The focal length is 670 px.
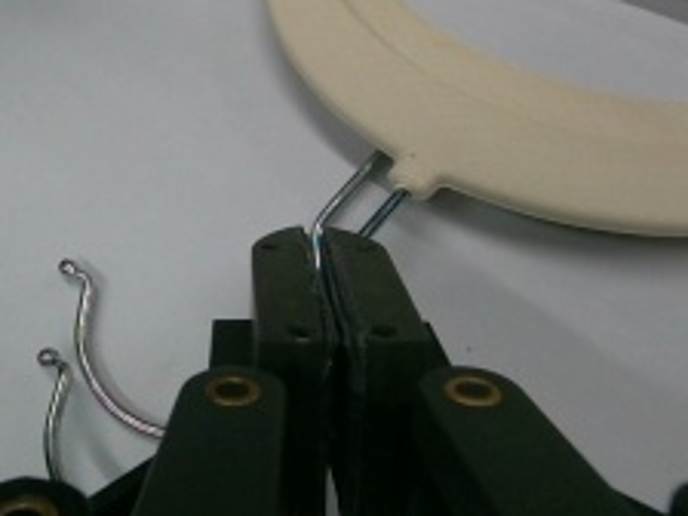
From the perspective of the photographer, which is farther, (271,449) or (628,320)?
(628,320)

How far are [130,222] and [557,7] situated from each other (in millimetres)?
102

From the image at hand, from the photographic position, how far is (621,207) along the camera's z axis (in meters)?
0.112

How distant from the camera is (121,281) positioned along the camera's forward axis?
127 mm

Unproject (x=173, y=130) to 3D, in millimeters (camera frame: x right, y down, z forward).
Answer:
(-38, -28, 143)

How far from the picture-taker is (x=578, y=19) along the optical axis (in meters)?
0.147

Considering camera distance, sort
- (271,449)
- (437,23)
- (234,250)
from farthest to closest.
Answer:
(437,23), (234,250), (271,449)

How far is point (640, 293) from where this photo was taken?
4.72 inches

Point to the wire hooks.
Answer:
(345,195)

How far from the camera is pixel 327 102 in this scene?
0.450ft

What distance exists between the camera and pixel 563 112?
5.05 inches

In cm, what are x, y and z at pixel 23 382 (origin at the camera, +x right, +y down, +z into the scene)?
(-6.1, 2.4, 12.0)

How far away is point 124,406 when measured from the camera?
116mm

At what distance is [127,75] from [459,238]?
0.282 ft

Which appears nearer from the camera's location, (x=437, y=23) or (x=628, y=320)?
(x=628, y=320)

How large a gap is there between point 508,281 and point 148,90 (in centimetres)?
8.9

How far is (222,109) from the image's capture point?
14.4 cm

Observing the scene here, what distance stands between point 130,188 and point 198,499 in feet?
0.315
